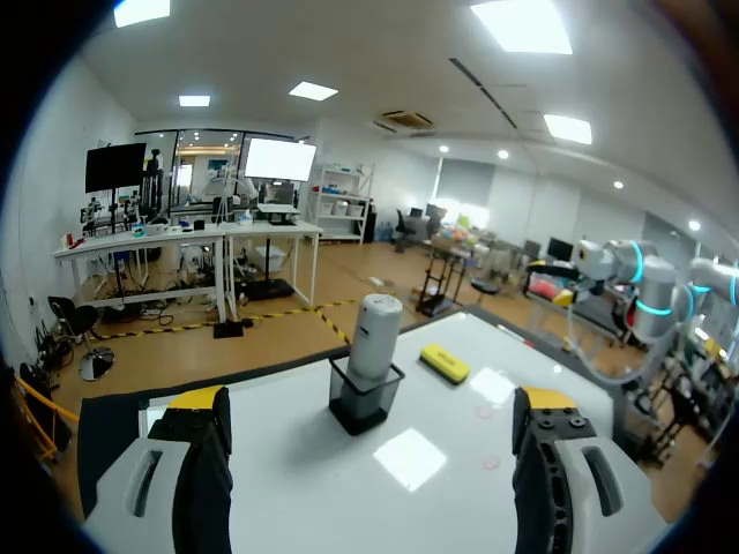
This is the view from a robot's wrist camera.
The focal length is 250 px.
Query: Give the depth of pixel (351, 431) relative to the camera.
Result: The estimated depth of pixel (351, 431) from the camera is 30.0 cm.
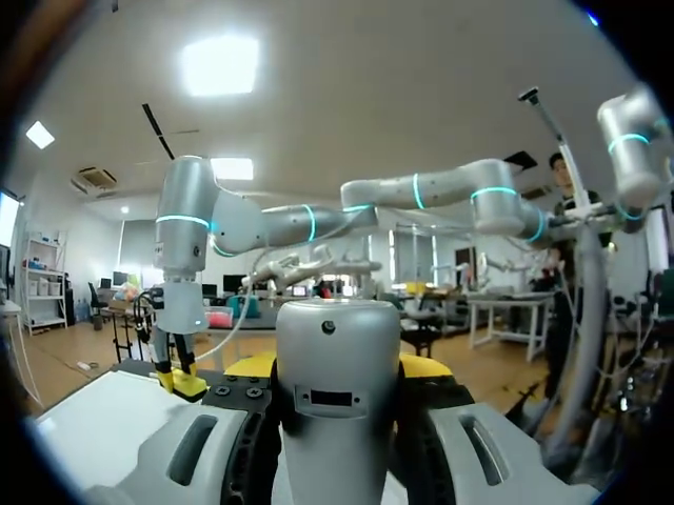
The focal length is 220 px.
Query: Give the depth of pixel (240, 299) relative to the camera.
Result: The estimated depth of pixel (240, 299) from the camera is 161.4 cm.
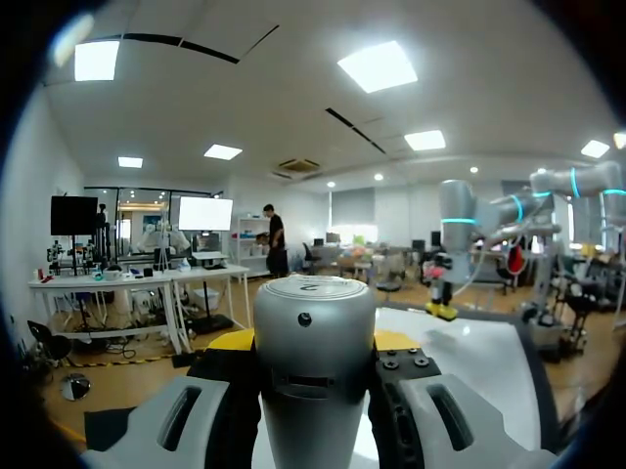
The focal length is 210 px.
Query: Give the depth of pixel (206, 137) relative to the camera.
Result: The estimated depth of pixel (206, 137) from the camera is 264.1 cm.
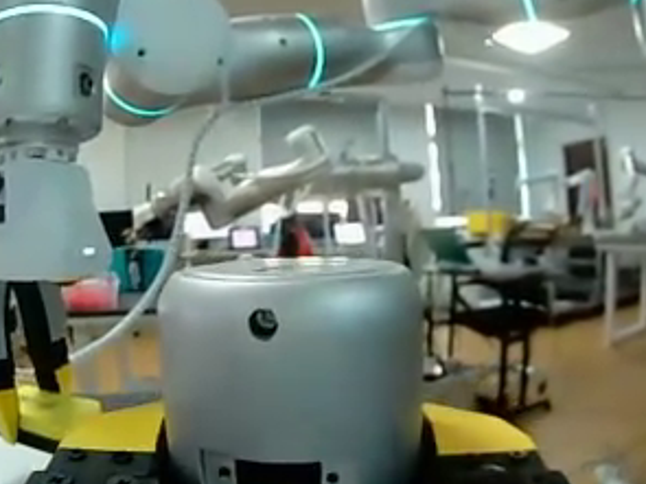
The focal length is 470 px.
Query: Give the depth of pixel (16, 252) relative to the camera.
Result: The estimated depth of pixel (16, 252) from the camera is 23.4 cm.
